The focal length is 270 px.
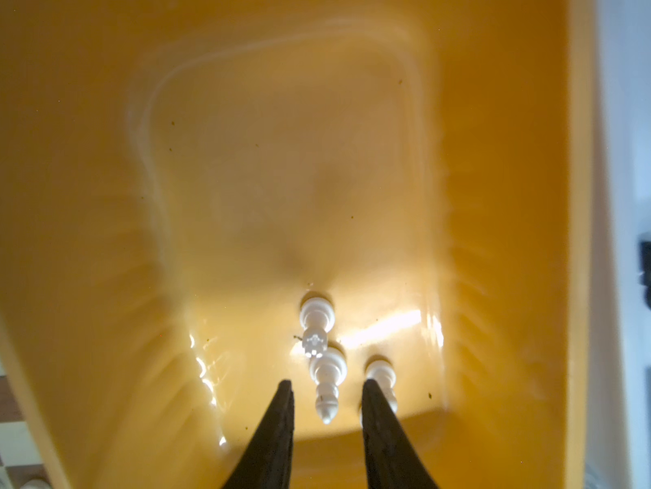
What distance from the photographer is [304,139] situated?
4.93 inches

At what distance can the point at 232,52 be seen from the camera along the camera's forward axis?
11.8cm

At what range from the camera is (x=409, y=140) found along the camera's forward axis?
0.12 meters

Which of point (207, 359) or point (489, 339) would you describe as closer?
point (489, 339)

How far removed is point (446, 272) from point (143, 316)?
142mm

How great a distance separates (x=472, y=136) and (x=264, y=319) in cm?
12.2

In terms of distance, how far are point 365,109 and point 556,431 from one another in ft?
0.42

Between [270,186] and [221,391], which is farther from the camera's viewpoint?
[221,391]

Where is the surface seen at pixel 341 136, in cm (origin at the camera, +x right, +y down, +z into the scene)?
(0.7, -4.6, 12.4)

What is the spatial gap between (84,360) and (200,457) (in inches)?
3.33

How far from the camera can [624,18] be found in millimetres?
110

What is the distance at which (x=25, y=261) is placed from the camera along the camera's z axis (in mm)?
85

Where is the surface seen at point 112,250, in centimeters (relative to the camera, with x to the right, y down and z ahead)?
(-8.7, 0.2, 11.4)

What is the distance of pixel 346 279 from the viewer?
0.453ft

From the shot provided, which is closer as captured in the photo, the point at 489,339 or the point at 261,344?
the point at 489,339

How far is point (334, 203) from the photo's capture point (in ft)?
0.43

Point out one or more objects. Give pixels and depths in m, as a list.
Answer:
- yellow tub (54, 212): 0.094 m

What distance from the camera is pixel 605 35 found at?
11.2 centimetres
